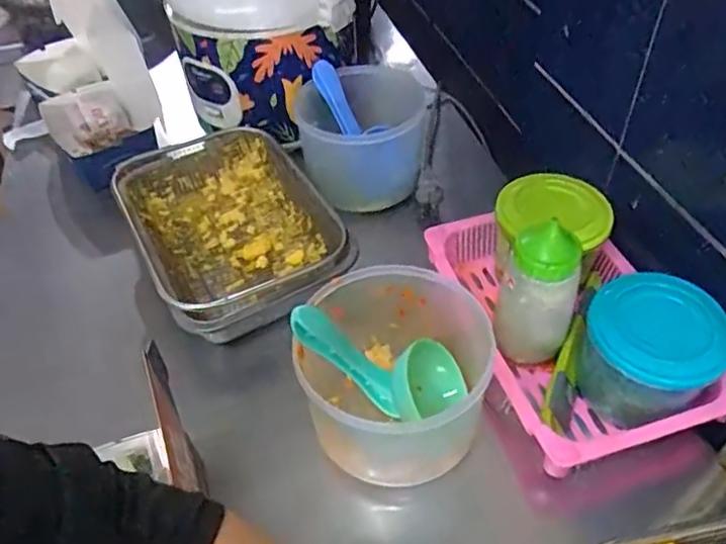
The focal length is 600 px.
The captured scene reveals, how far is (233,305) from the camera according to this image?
62.6 cm

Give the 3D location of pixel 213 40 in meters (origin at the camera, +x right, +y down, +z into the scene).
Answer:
(-0.195, -0.302, 0.789)

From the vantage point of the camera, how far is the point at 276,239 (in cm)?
75.3

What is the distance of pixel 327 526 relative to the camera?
560 millimetres

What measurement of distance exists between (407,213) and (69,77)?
0.738 meters

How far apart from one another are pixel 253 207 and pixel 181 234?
0.099 m

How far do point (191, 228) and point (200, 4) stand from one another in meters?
0.290

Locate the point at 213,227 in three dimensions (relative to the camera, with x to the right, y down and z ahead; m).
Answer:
(-0.194, -0.059, 0.787)

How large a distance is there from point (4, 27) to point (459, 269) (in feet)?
3.906

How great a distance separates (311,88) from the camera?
82.0 centimetres

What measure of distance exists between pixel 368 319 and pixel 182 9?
50.1cm

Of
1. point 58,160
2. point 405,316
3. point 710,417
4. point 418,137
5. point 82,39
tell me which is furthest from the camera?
point 82,39

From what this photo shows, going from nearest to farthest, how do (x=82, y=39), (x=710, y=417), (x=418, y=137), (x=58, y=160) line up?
1. (x=710, y=417)
2. (x=418, y=137)
3. (x=58, y=160)
4. (x=82, y=39)

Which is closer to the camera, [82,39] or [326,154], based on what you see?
[326,154]

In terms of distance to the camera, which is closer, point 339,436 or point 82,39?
point 339,436

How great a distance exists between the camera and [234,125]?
0.876m

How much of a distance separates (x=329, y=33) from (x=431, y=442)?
0.538m

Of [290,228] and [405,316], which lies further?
[290,228]

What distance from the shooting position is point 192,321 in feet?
2.029

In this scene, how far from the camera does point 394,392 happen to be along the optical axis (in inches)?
22.23

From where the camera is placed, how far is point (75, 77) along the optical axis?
113.1cm

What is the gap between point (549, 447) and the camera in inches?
20.45

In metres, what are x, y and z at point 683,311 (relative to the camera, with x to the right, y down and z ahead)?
(0.270, 0.034, 0.510)
